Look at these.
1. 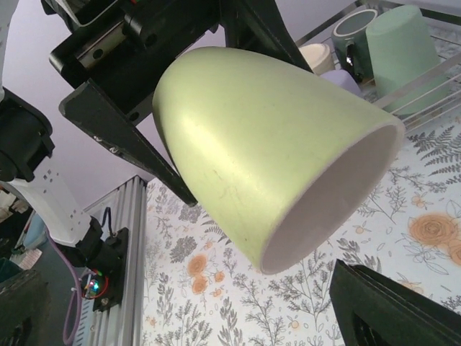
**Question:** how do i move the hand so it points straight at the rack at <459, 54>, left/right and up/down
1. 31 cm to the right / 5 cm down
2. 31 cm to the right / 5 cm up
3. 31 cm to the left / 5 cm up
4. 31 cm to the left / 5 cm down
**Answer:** 2.

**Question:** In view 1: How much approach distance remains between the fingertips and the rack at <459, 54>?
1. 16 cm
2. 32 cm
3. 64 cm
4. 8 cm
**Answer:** 2.

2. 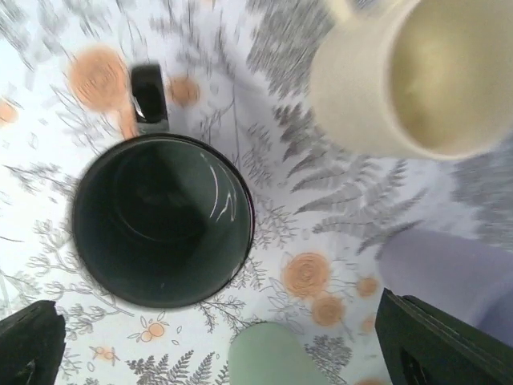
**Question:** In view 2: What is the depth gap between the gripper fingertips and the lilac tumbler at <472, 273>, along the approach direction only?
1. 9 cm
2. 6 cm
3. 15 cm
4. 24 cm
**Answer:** 1.

